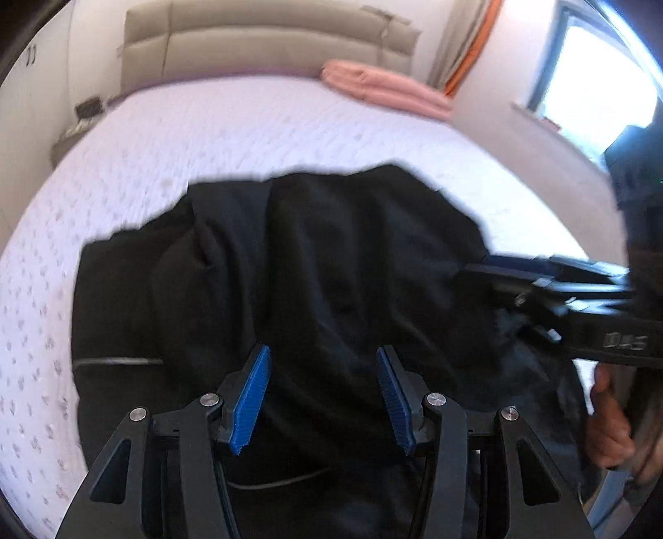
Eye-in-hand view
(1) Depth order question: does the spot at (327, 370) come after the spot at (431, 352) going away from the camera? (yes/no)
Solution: no
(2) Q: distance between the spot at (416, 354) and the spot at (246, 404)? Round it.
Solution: 13 cm
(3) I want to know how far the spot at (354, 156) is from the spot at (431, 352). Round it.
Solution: 47 cm
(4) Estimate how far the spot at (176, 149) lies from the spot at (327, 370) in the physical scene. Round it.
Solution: 52 cm
